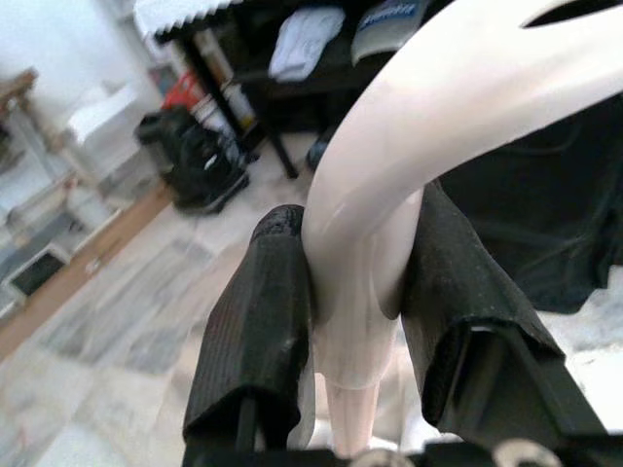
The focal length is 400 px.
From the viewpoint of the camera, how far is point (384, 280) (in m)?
0.07

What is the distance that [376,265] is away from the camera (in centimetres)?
6.8

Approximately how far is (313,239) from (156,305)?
1.34 meters

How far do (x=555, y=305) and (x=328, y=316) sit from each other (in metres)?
0.90

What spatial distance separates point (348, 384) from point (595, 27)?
0.10 meters

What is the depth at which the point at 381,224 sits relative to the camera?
0.07m

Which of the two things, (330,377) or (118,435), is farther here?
(118,435)

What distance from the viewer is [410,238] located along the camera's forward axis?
0.07m

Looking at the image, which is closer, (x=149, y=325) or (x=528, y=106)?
(x=528, y=106)

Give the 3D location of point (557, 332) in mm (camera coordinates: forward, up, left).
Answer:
(801, -212, -500)

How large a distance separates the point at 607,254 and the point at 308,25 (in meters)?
0.90

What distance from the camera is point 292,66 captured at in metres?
1.06

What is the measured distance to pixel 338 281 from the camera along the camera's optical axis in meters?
0.07

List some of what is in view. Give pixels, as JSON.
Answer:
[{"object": "pale handle", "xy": [389, 204]}]

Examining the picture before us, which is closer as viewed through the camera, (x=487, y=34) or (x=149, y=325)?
(x=487, y=34)

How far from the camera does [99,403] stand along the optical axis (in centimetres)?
106.7

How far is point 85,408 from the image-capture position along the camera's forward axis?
3.529ft

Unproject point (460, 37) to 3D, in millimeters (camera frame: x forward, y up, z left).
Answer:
(85, 42, -32)
